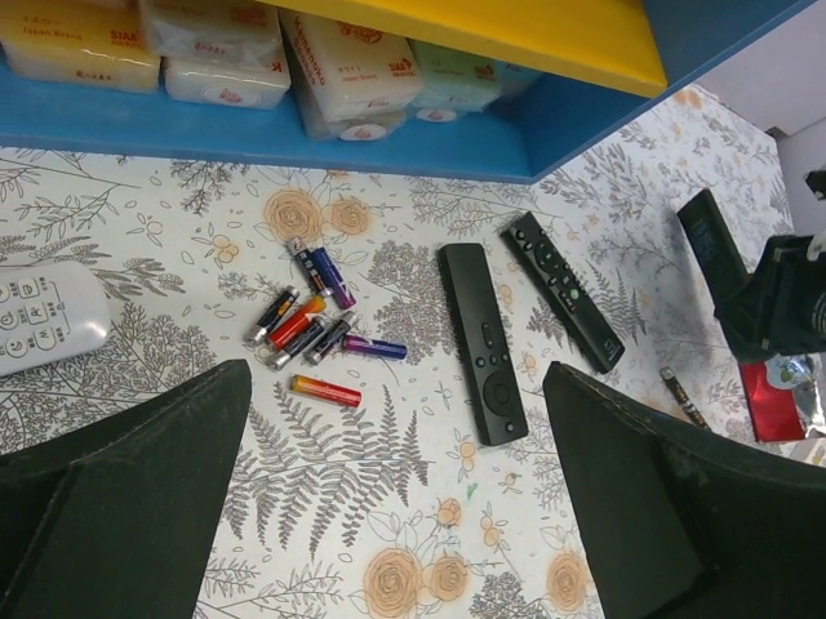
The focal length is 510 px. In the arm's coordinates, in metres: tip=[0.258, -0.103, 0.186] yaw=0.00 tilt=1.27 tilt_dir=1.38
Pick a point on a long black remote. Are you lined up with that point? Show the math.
Long black remote: pixel (471, 297)
Where the gripper would land, going straight down: (246, 429)
Gap right in the image ≈ 0.149 m
Gap up in the image ≈ 0.103 m
Image right, in the arm's axes = (cos(yaw), sin(yaw)) = (cos(0.00), sin(0.00)) = (1.000, 0.000)
Image up, in the arm's axes = (-sin(yaw), cos(yaw)) = (0.000, 1.000)
Move = gap right × image right + gap up × image up = 0.149 × (1.000, 0.000) + 0.103 × (0.000, 1.000) = (0.149, 0.103) m
Target = tip + move = (0.258, -0.103) + (0.149, 0.103) = (0.407, 0.000) m
Distance to move = √(0.149² + 0.103²) = 0.181 m
Lined up (within 0.02 m)? 0.181 ≥ 0.02, so no
